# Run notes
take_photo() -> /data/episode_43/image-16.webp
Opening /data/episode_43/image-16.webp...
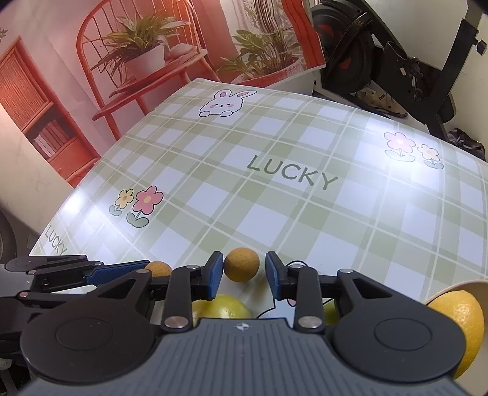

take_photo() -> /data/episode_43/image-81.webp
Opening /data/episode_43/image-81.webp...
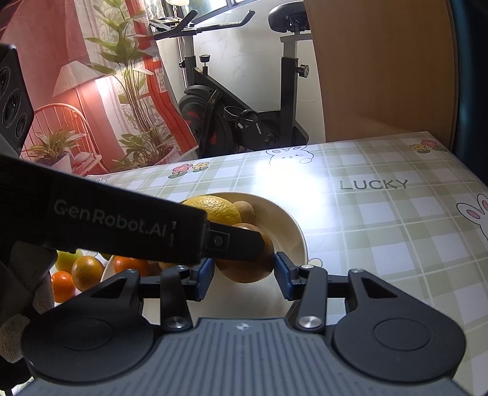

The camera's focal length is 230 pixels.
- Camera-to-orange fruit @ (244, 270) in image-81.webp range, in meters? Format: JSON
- {"value_m": 0.122}
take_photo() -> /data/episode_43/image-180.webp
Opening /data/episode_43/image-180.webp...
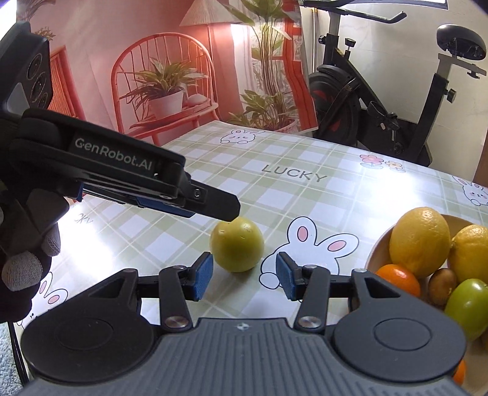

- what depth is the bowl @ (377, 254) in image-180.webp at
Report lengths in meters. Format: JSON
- {"value_m": 0.152}
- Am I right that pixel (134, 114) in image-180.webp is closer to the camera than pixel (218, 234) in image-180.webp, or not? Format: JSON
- {"value": false}
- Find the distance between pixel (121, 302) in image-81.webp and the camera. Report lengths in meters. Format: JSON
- {"value_m": 0.061}
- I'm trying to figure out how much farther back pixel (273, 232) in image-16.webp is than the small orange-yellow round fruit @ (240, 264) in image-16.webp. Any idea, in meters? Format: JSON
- {"value_m": 0.044}
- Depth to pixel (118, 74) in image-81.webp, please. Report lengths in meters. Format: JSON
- {"value_m": 0.821}
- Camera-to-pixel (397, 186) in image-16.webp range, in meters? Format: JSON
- {"value_m": 0.177}
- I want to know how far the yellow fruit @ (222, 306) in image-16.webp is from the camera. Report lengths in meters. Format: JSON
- {"value_m": 0.121}
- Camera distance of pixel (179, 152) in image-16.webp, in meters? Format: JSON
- {"value_m": 0.275}
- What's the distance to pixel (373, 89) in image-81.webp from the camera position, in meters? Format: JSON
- {"value_m": 0.361}
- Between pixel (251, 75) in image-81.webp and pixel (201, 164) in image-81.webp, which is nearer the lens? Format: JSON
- {"value": "pixel (201, 164) in image-81.webp"}
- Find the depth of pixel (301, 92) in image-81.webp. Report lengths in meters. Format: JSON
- {"value_m": 1.028}
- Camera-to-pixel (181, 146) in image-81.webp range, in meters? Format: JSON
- {"value_m": 1.168}
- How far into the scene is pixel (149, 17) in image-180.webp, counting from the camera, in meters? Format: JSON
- {"value_m": 0.544}
